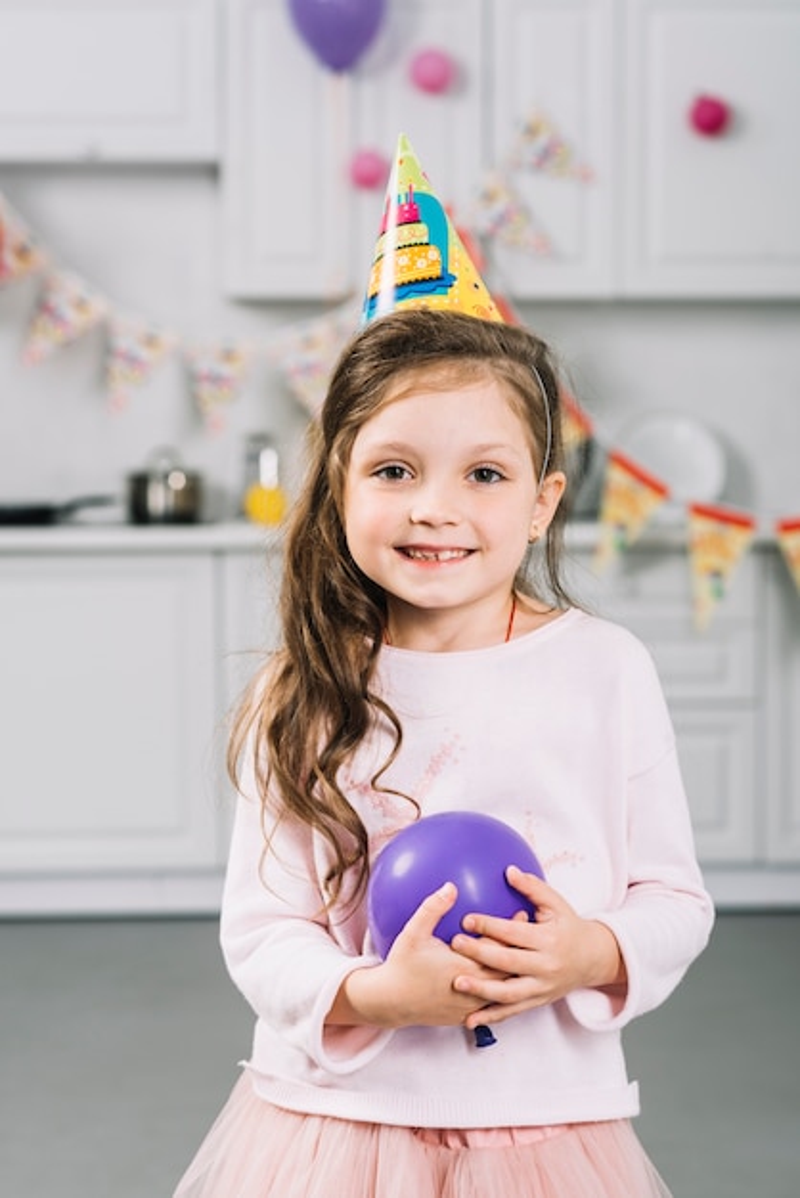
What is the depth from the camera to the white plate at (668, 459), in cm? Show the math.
Opposite edges: (635, 422), (720, 498)
Actual span across the view ≈ 29.8 cm
Apparent span = √((720 - 635)² + (498 - 422)²) = 114 px
Focal length ≈ 1620 px
Depth = focal length · actual span / apparent span = 1620 · 29.8 / 114 = 423.5 cm
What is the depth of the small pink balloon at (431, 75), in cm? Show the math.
Opposite edges: (408, 72), (459, 72)
Actual span across the view ≈ 12.1 cm
Apparent span = 459 - 408 = 51 px
Depth = focal length · actual span / apparent span = 1620 · 12.1 / 51 = 384.4 cm
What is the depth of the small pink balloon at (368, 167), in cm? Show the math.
Opposite edges: (368, 148), (368, 191)
Actual span across the view ≈ 10.2 cm
Apparent span = 191 - 148 = 43 px
Depth = focal length · actual span / apparent span = 1620 · 10.2 / 43 = 384.3 cm
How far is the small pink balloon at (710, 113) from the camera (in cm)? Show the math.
Opposite edges: (687, 115), (733, 115)
Actual span across the view ≈ 11.0 cm
Apparent span = 733 - 687 = 46 px
Depth = focal length · actual span / apparent span = 1620 · 11.0 / 46 = 387.4 cm
